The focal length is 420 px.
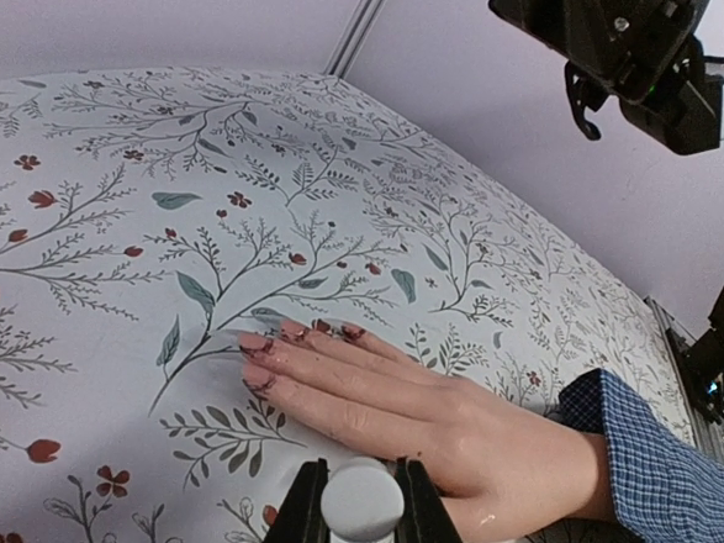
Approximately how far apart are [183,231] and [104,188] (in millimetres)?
58

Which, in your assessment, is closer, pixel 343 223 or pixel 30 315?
pixel 30 315

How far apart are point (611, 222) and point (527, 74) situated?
0.295 metres

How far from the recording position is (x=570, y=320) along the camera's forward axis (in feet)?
1.256

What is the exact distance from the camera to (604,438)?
0.185 metres

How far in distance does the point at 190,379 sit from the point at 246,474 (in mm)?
45

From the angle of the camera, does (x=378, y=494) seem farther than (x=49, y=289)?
No

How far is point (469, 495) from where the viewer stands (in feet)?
0.491

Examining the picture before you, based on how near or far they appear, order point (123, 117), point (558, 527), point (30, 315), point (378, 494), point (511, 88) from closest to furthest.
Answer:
1. point (378, 494)
2. point (30, 315)
3. point (558, 527)
4. point (123, 117)
5. point (511, 88)

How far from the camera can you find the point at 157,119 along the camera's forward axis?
298 mm

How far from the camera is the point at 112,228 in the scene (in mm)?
192

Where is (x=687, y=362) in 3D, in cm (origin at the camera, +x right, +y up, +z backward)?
(45.5, -12.8, -45.8)

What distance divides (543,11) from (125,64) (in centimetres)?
41.9

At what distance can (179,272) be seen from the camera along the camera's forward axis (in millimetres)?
195

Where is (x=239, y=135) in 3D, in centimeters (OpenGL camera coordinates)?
(-10.6, 11.8, -34.1)

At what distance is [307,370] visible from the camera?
161mm

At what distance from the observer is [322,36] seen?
0.660 m

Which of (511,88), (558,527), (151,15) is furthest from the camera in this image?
(511,88)

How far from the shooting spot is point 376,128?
0.550 m

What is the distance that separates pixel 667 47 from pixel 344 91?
1.832ft

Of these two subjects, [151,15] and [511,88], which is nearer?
[151,15]

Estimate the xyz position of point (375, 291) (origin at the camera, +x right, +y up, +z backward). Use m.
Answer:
(0.008, -0.013, -0.263)

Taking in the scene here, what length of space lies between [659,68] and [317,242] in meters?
0.226
